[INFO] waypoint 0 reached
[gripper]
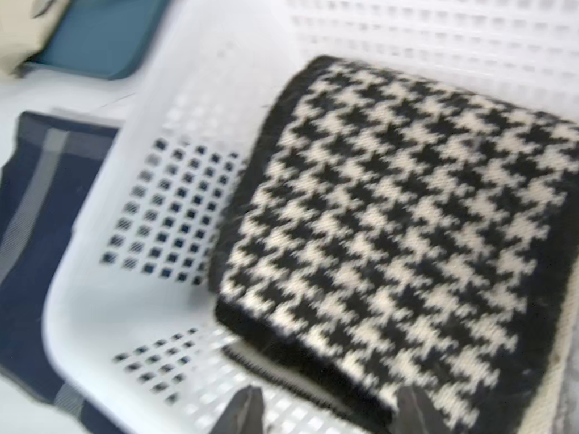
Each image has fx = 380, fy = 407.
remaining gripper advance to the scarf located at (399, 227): 5 inches
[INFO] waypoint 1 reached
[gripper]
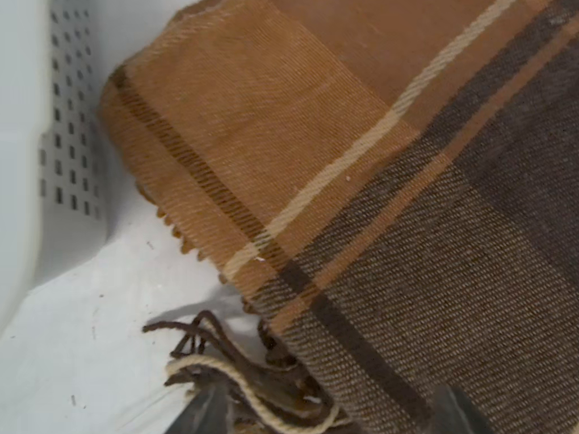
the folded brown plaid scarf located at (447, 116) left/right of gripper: right
